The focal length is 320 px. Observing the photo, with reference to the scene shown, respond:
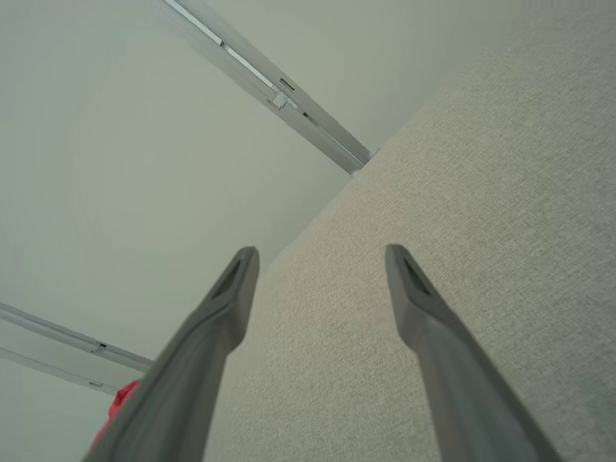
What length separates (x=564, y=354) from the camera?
0.479 ft

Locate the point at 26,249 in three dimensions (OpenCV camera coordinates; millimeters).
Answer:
(-777, 53, 861)

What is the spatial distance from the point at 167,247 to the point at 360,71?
664mm

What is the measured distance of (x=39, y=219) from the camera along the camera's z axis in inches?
32.05

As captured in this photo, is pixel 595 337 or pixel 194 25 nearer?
pixel 595 337

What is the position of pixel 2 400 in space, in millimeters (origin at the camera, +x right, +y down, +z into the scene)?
(-812, 452, 811)

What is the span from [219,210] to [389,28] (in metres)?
0.56

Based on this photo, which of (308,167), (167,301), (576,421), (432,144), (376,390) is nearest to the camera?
(576,421)

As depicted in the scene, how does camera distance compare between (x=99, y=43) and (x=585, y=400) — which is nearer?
(x=585, y=400)

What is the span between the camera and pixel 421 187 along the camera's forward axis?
0.973 feet

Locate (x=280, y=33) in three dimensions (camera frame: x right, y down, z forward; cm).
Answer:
(-5.4, -39.1, 62.2)

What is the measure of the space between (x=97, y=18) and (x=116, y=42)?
49mm

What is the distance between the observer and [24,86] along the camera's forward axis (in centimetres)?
64.4

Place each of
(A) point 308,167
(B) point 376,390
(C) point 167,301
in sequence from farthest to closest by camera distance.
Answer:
(C) point 167,301
(A) point 308,167
(B) point 376,390

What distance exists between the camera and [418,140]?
14.07 inches

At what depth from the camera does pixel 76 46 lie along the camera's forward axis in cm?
61.2

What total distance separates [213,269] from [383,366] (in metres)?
0.77

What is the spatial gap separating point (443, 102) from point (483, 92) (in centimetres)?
6.0

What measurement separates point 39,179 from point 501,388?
0.99 m

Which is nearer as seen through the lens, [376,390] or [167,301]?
[376,390]

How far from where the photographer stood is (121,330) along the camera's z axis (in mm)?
1047

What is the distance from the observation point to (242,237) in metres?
0.87

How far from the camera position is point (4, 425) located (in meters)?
0.78
